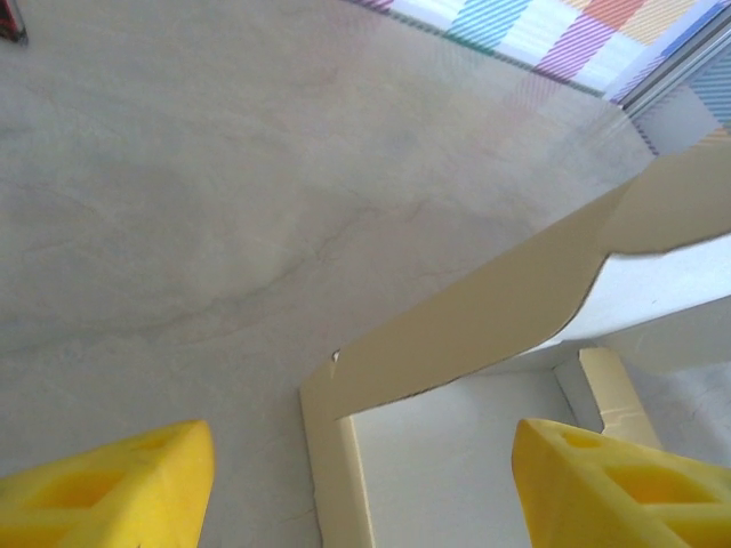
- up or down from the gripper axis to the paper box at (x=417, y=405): Down.
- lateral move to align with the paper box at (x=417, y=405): 3.2 cm right.
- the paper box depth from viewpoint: 25.1 cm.
